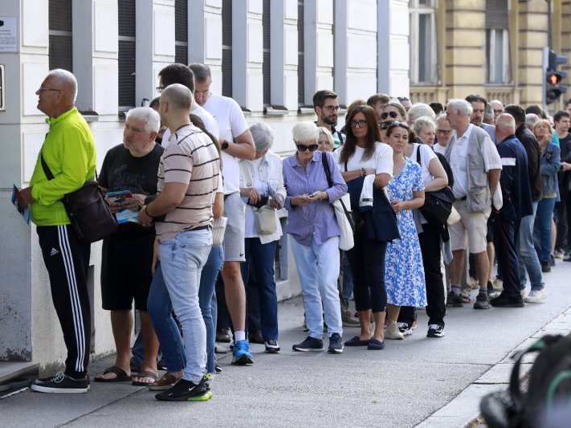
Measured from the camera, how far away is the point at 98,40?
19155 millimetres

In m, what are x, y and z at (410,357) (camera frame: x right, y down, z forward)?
(0.95, 1.09, 19.64)

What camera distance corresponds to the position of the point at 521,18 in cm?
6944

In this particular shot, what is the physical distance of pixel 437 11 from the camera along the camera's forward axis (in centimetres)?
6444

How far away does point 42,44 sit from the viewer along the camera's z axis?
17.0 m

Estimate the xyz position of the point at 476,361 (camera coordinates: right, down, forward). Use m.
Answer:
(1.42, 1.10, 19.30)

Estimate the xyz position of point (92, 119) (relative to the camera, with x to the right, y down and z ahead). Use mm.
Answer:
(-1396, -687, 18827)

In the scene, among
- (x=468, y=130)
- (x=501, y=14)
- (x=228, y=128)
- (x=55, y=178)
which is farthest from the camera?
(x=501, y=14)

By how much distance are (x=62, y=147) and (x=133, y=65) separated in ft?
17.5

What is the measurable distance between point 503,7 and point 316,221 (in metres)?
49.4

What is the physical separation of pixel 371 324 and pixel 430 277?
111 centimetres

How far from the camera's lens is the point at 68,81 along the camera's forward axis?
16.0 metres

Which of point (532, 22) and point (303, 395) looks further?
point (532, 22)

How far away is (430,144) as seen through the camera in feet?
79.1

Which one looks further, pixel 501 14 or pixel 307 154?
pixel 501 14

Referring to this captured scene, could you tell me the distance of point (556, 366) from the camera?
7665 millimetres

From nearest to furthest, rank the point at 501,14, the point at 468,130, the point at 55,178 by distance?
the point at 55,178 → the point at 468,130 → the point at 501,14

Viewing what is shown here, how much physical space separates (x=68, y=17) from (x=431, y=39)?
46034 mm

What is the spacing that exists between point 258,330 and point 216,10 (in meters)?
4.06

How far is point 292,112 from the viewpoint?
2763cm

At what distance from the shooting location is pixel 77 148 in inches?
624

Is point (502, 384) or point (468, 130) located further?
point (468, 130)

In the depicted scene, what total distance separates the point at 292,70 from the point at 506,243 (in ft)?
11.2
